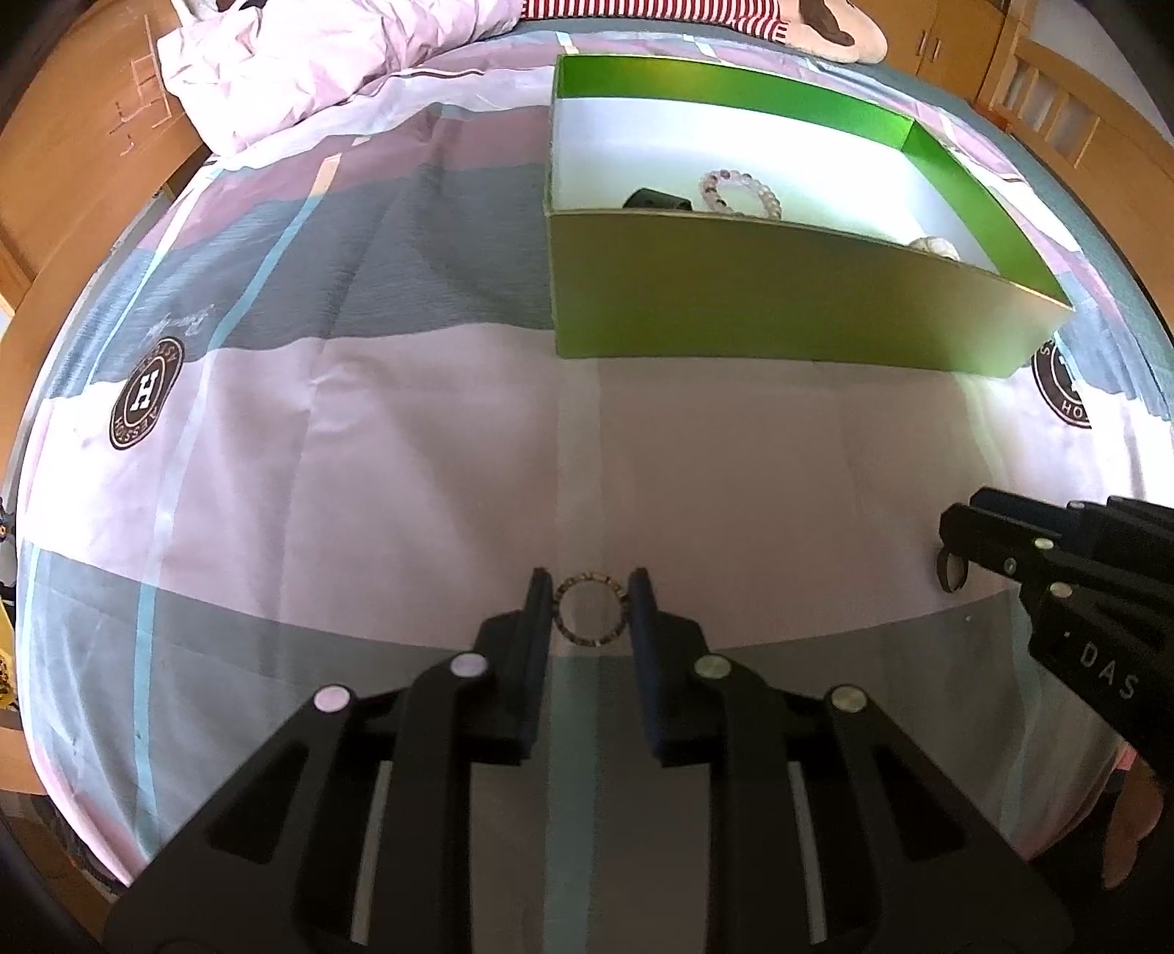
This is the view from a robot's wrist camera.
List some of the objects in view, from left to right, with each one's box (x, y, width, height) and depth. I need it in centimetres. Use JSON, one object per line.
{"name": "green box", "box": [546, 55, 526, 321], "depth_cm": 14.2}
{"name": "white round object", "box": [908, 236, 53, 25], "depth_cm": 16.9}

